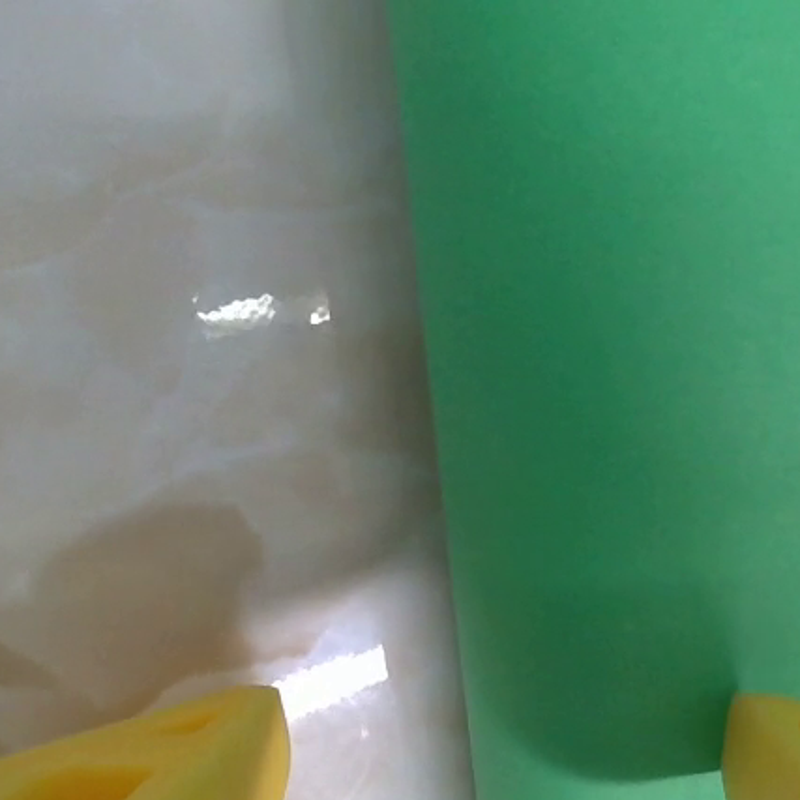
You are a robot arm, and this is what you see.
* **the green sheet @ 761,257 offset from gripper (L/R):** 2.7 cm to the right
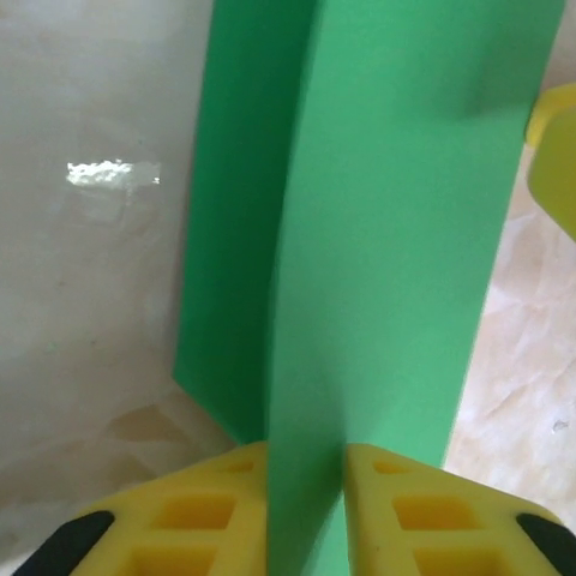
* **the green paper @ 421,89 offset from gripper (L/R):** 2.3 cm to the right
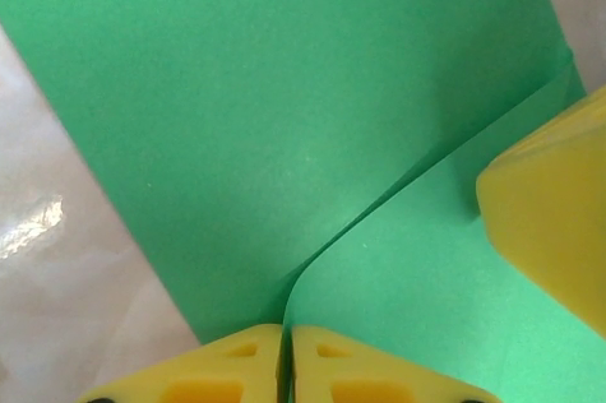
* **the green paper @ 259,36 offset from gripper (L/R):** 0.5 cm to the left
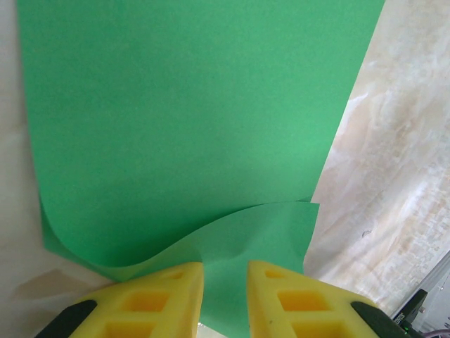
* **the green paper @ 272,232 offset from gripper (L/R):** 2.0 cm to the right
